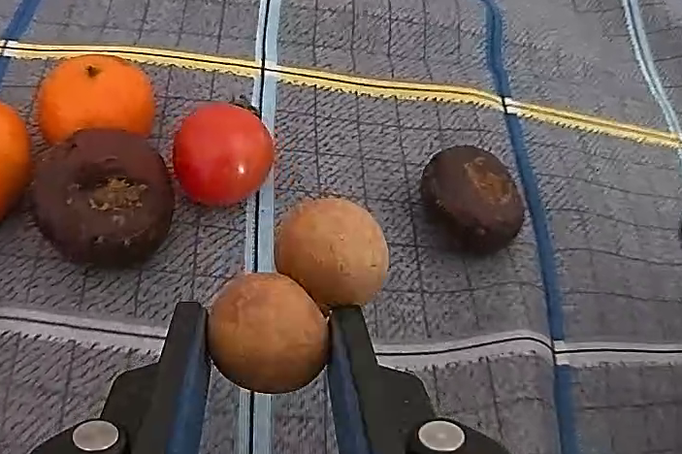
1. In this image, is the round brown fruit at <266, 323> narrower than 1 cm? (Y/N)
N
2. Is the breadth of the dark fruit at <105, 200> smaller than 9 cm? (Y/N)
Y
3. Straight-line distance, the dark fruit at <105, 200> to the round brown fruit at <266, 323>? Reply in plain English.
About 7.2 cm, straight-line.
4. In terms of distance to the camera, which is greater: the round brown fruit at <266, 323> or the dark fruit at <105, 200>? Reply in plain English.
Probably the dark fruit.
